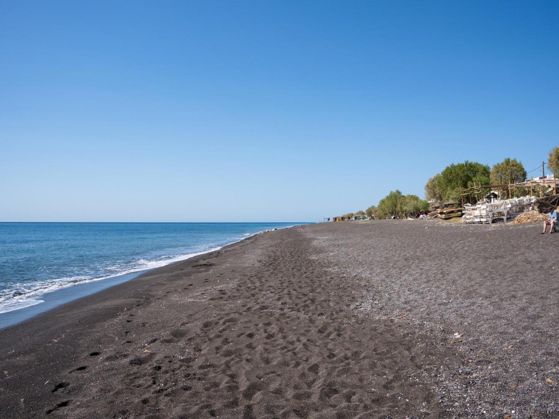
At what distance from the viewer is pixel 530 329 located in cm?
522

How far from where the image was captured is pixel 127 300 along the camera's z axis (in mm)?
9968

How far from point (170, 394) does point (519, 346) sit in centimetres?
514

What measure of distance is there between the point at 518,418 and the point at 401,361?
168 cm

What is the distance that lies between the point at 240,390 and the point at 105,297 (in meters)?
8.72

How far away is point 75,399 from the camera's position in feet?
14.2

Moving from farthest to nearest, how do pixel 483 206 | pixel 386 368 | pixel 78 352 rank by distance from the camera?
1. pixel 483 206
2. pixel 78 352
3. pixel 386 368

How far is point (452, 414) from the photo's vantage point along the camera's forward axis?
346 centimetres

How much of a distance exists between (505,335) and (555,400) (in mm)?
1911

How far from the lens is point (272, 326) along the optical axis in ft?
21.8

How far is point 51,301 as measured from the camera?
1125 centimetres

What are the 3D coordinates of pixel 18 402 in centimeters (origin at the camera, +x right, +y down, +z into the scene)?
(-352, 262, 439)

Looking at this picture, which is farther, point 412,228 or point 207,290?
point 412,228

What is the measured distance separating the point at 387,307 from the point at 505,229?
1557 centimetres

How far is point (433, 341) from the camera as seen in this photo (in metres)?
5.37

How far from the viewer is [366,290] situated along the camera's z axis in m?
8.96

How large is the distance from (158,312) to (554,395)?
313 inches

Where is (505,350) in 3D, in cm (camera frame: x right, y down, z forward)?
(342, 214, 466)

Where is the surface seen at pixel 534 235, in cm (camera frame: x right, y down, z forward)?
(1222, 127, 1472)

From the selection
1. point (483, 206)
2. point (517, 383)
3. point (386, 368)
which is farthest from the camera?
point (483, 206)

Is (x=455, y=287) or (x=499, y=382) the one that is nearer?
(x=499, y=382)

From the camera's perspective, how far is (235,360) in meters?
5.16

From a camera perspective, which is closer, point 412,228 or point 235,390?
point 235,390
